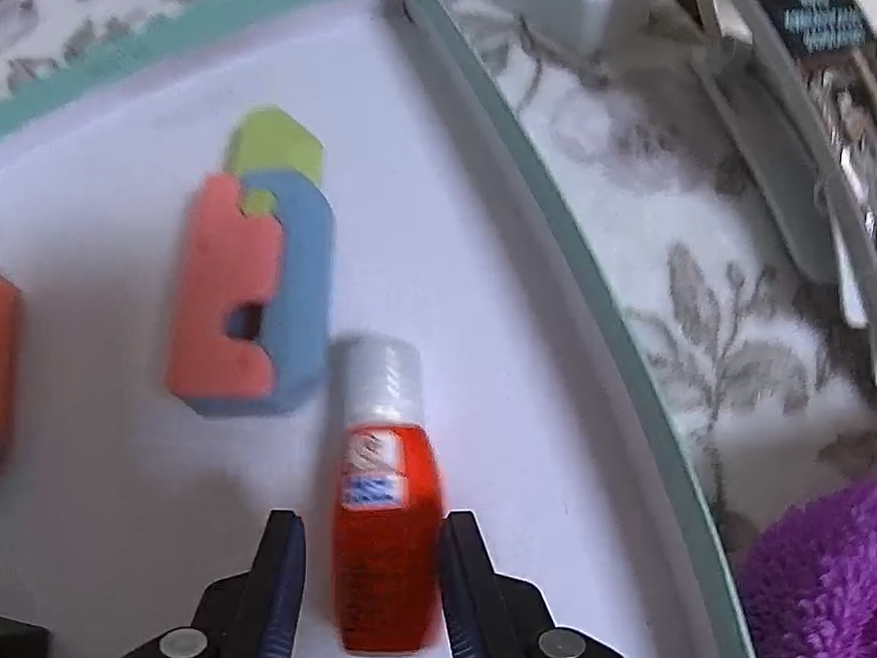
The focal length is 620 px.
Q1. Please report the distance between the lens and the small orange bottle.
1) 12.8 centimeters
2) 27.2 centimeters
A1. 1)

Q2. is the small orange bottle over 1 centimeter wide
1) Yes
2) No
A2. 1)

